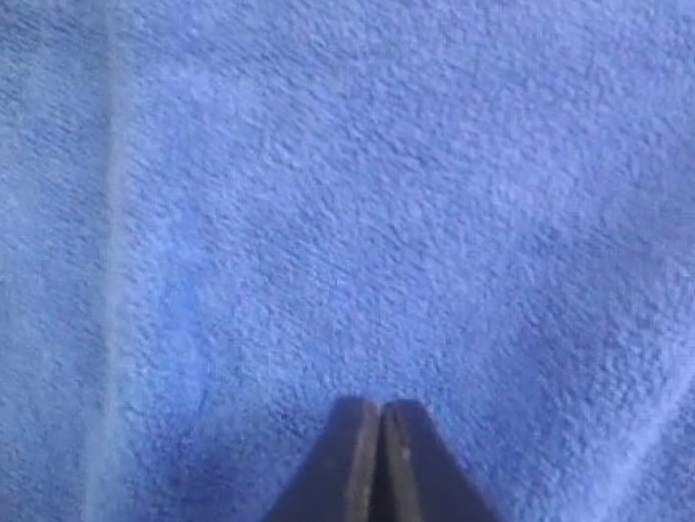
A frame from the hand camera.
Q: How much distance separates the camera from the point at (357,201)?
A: Approximately 13.6 cm.
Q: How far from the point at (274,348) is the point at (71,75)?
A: It comes to 6.1 cm.
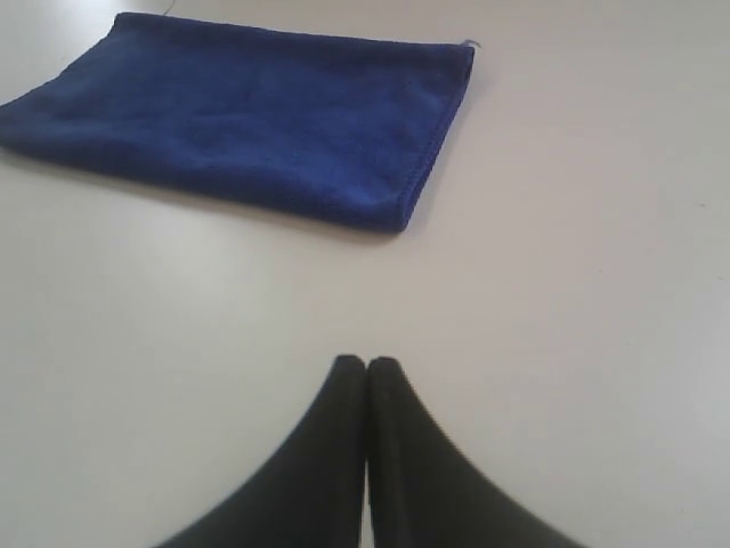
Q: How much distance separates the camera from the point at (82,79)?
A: Approximately 42.9 cm.
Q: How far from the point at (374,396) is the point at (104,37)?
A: It comes to 49.8 cm.
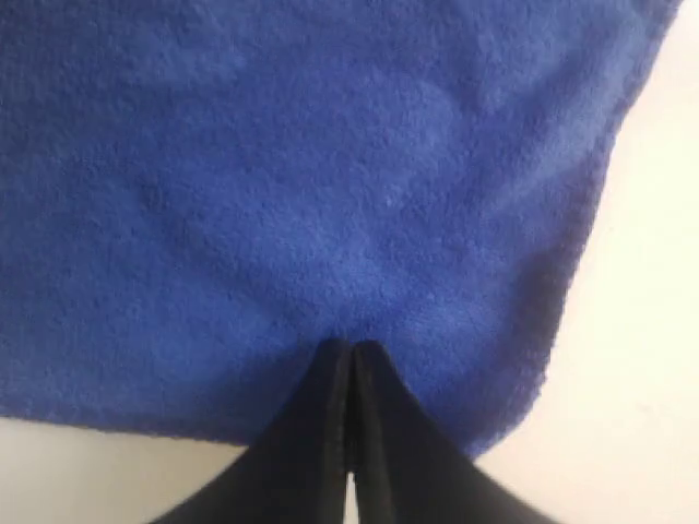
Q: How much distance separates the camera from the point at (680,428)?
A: Approximately 16.7 cm.
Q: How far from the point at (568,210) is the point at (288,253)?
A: It comes to 6.9 cm.
